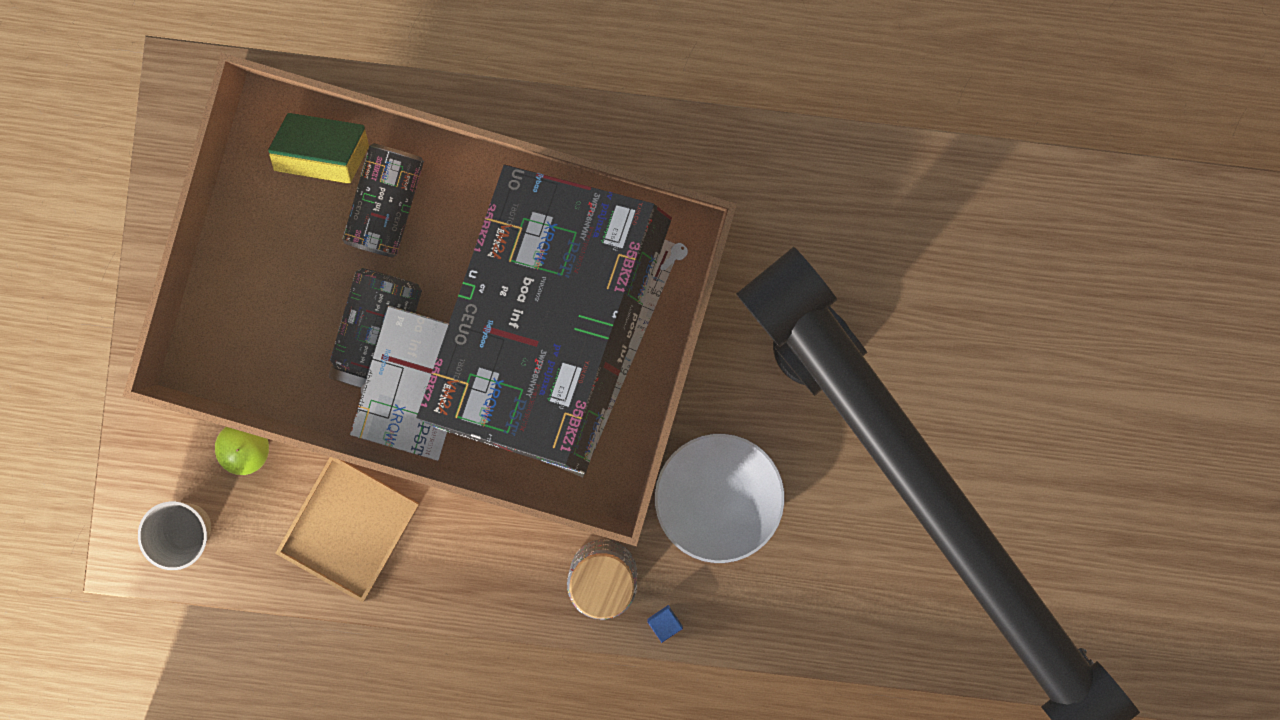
Input: Between the tray at column 347, row 528 and the surface at column 563, row 62, what's the distance, in m? A rough figure will do. Return JSON.
Output: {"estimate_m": 0.9}
Input: Between the key at column 675, row 255 and the surface at column 267, row 107, what's the distance, in m? A rough figure will do. Return JSON.
Output: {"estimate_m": 0.5}
Input: Between the box at column 545, row 317 and the sponge at column 318, row 147, what's the distance, in m? A rough figure will do. Return JSON.
Output: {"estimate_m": 0.4}
Input: Between the surface at column 982, row 684 and the surface at column 313, row 426, what's the distance, in m? A rough figure will do. Return JSON.
Output: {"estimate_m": 0.9}
Input: Between the surface at column 435, row 175 and the surface at column 877, row 98, what's the distance, in m? A rough figure will do. Return JSON.
Output: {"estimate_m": 0.8}
Input: distance camera the key at column 675, row 255
(in m) A rough figure will do. Return JSON.
Output: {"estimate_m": 3.2}
Input: What's the distance from my viewpoint to the box at column 545, row 317, in m? A rough figure will do. Return JSON.
Output: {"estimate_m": 3.0}
Input: How much distance separates the camera from the tray at column 347, row 528, in m? A rough figure will do. Return JSON.
Output: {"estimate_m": 3.2}
